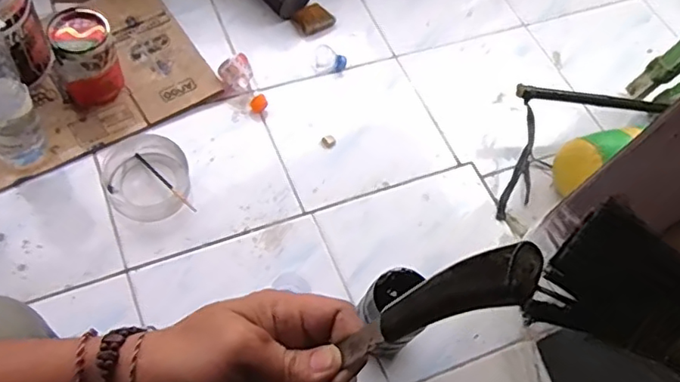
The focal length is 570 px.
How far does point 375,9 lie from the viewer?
121.5 cm

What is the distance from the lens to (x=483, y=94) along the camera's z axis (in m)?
1.149

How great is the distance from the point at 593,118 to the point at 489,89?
188 mm

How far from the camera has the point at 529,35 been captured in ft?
4.086

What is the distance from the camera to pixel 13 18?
89.4cm

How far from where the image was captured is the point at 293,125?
3.435 ft

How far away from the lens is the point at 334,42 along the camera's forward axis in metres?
1.152

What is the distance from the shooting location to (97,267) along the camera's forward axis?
0.852 metres

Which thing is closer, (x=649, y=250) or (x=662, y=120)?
(x=649, y=250)

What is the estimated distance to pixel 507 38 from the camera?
4.038 feet

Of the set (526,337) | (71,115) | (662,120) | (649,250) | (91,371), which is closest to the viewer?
(649,250)

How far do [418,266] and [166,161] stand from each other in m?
0.456

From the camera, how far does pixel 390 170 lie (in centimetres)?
102.4

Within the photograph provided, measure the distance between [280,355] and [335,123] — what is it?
815 millimetres

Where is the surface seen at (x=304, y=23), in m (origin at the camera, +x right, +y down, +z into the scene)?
(-0.074, -0.333, 1.165)

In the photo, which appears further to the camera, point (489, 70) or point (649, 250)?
point (489, 70)

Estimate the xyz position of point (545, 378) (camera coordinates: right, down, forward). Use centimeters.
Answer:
(29.5, 27.3, 85.6)

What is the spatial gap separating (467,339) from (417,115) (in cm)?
43.4

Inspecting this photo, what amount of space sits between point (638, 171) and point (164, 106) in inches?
29.21

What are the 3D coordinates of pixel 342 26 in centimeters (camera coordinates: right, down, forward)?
(0.1, -32.8, 117.6)

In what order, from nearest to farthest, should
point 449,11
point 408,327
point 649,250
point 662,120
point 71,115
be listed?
point 649,250
point 408,327
point 662,120
point 71,115
point 449,11

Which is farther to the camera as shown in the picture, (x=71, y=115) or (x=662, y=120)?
(x=71, y=115)

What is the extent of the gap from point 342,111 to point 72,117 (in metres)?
0.487
